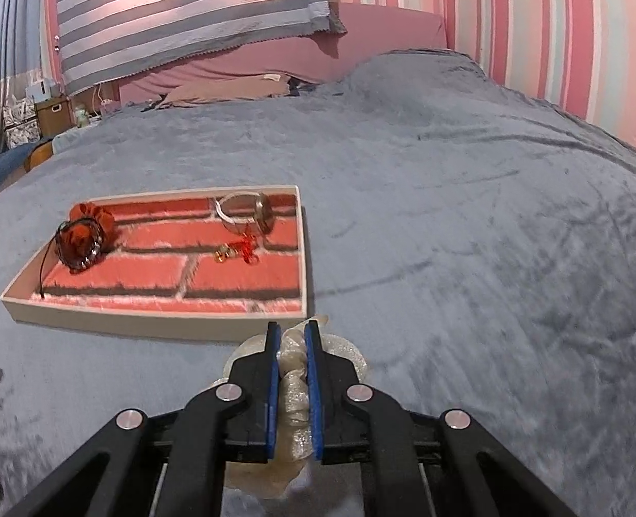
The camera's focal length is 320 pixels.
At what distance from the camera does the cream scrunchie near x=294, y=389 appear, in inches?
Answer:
4.2 inches
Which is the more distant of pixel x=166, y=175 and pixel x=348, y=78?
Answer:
Pixel x=348, y=78
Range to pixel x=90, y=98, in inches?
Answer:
59.0 inches
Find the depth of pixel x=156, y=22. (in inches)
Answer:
49.2 inches
